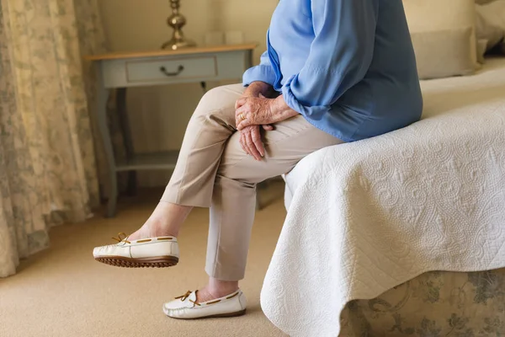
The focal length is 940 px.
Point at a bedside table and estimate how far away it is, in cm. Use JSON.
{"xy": [156, 75], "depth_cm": 396.8}
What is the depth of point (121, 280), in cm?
335.1
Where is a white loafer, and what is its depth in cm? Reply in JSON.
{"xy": [140, 253], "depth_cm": 277.3}
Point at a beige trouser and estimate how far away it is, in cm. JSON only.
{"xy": [232, 173], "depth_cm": 283.6}
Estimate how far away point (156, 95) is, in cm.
462.0
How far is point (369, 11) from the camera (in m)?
2.539
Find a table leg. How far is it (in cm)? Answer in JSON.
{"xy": [107, 145], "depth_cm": 410.6}
